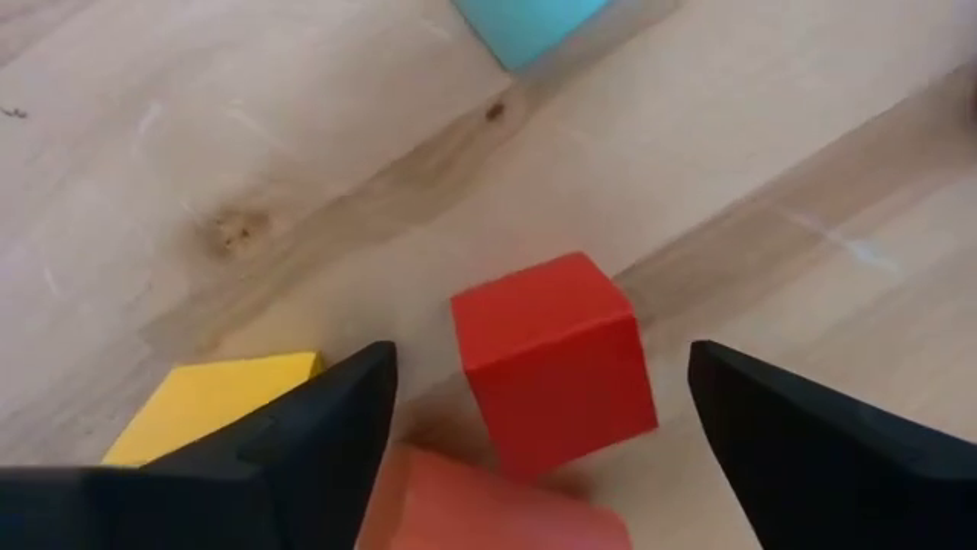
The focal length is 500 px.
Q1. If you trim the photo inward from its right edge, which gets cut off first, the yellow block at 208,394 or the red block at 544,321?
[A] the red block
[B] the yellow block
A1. [A] the red block

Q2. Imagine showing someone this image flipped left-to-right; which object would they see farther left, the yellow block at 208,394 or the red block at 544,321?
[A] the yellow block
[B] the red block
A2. [B] the red block

